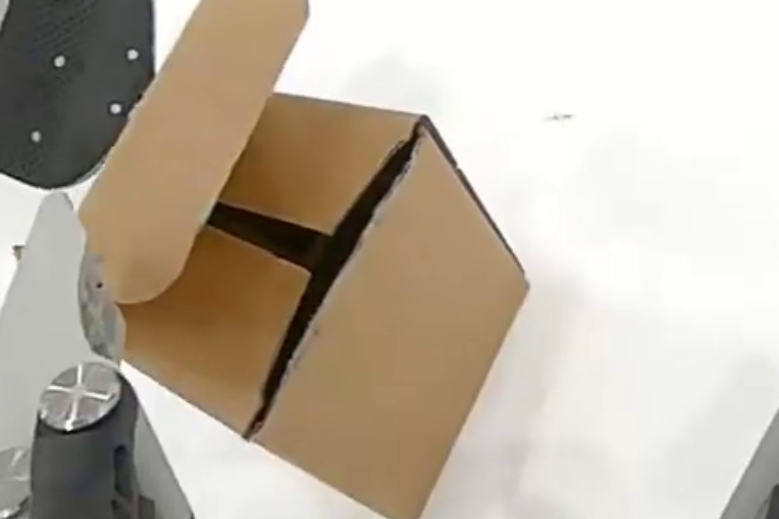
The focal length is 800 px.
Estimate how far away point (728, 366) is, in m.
0.21
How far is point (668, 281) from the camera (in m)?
0.24
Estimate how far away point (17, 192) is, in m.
0.41
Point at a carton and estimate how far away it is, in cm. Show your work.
Location: (312, 335)
Edge pixels: (217, 418), (392, 111)
Size in pixels = √((392 - 217)² + (418 - 111)²) = 353 px
Real size ≈ 8.1 cm
Depth = focal length × real size / size in pixels = 800 × 8.1 / 353 = 18.4 cm
